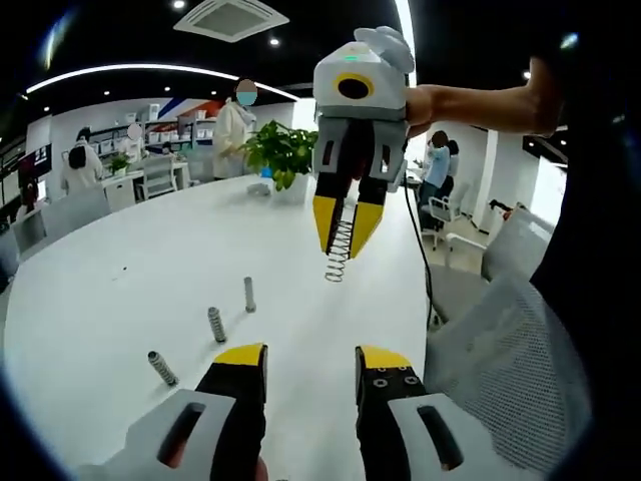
Is pixel (436,304) at a shallower depth than pixel (162,318)? Format: JSON
Answer:
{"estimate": false}
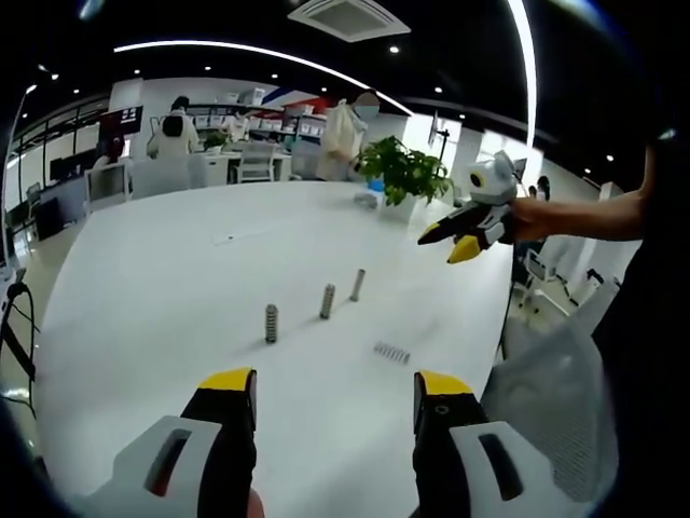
Is pixel (518,229) at a shallower depth than pixel (258,166)? Format: JSON
Answer:
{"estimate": true}
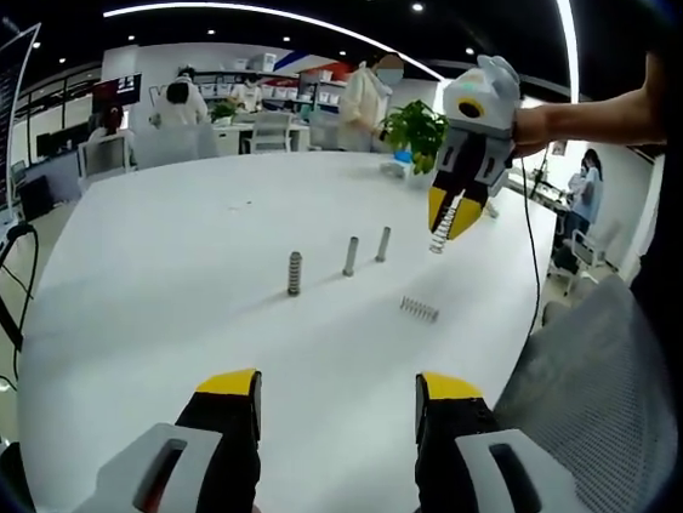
Is pixel (482,312) at a shallower depth than pixel (265,378)? Format: JSON
Answer:
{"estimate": false}
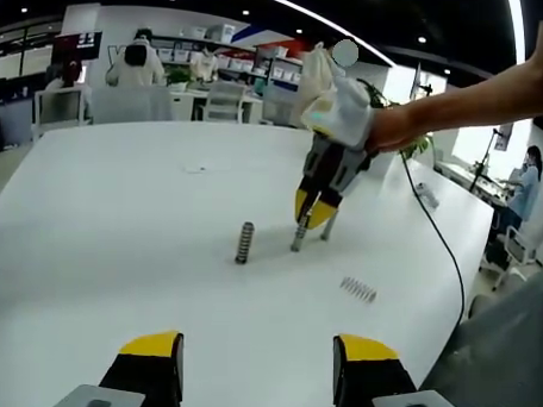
Is pixel (132,67) at a shallower depth than pixel (101,110)? Format: JSON
Answer:
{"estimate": false}
